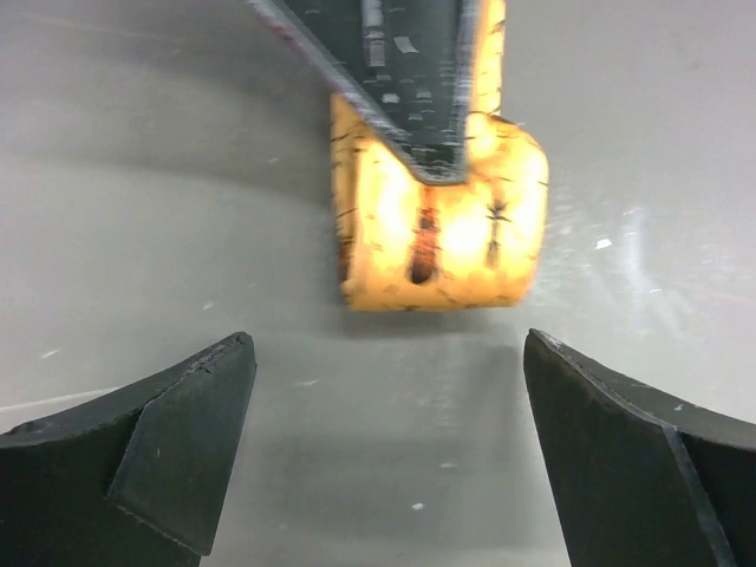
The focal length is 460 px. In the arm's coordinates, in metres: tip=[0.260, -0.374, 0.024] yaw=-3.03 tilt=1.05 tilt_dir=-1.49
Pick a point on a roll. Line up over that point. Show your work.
Roll: at (438, 225)
Where the gripper would land: (386, 344)
Offset right in the picture ≈ 0.012 m
Offset up in the picture ≈ 0.030 m
Picture right, in the arm's axes = (cos(yaw), sin(yaw)) = (cos(-3.03), sin(-3.03)) = (-0.994, -0.111)
Picture up, in the arm's axes = (-sin(yaw), cos(yaw)) = (0.111, -0.994)
Move = offset right × picture right + offset up × picture up = 0.012 × (-0.994, -0.111) + 0.030 × (0.111, -0.994) = (-0.009, -0.031) m
New position = tip + move = (0.260, -0.374) + (-0.009, -0.031) = (0.251, -0.405) m
Length of the move = √((-0.009)² + (-0.031)²) = 0.032 m
Lined up to begin with (within 0.02 m)? 0.032 ≥ 0.02, so no
